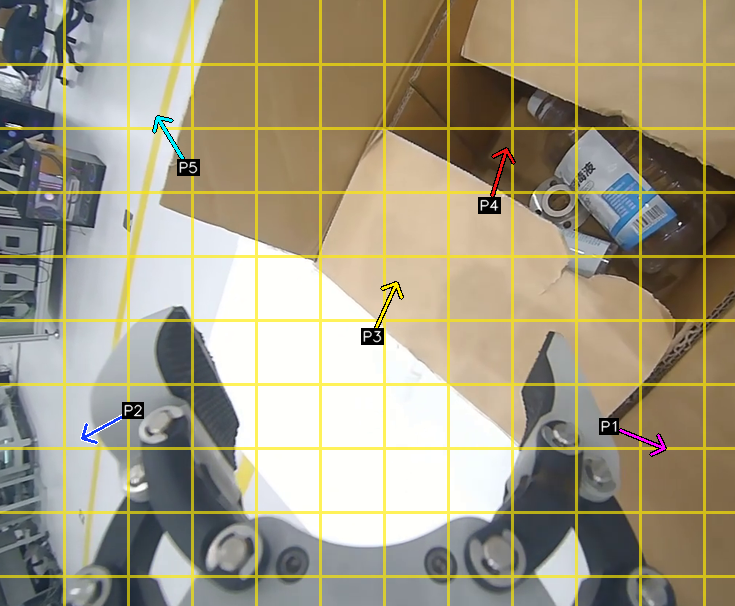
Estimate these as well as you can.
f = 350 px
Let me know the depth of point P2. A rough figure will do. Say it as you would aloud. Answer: two hundred sixty-five centimetres
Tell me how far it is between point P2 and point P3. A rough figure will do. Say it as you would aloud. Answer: three hundred forty-nine centimetres
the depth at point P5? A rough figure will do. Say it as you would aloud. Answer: one hundred ninety-two centimetres
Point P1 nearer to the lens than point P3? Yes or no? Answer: yes
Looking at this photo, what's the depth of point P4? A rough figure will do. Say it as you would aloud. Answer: thirty-six centimetres
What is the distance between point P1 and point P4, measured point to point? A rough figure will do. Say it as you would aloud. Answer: thirty centimetres
